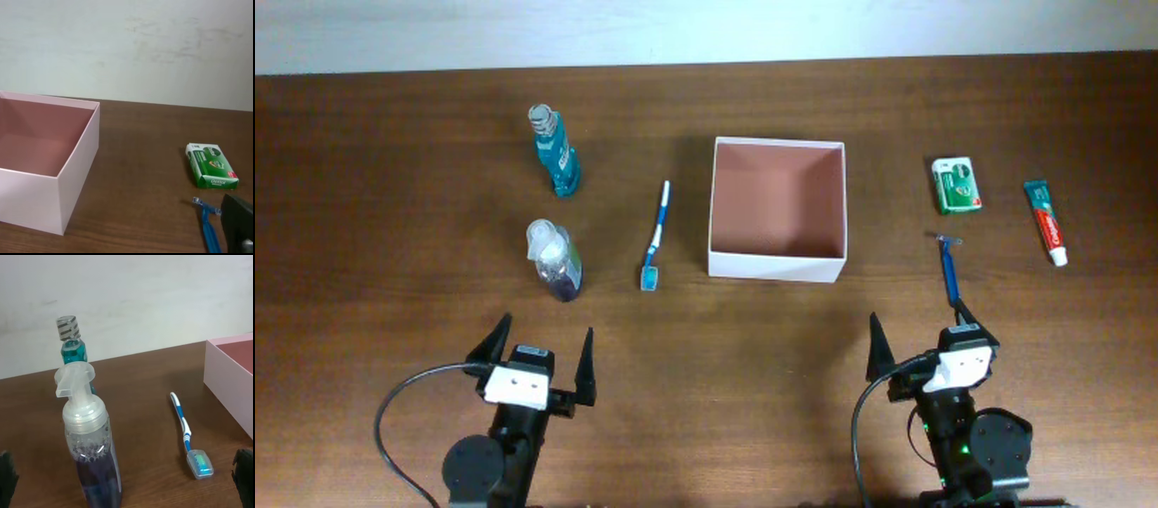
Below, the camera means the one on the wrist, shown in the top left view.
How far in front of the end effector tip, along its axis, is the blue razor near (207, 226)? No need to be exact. 0.13 metres
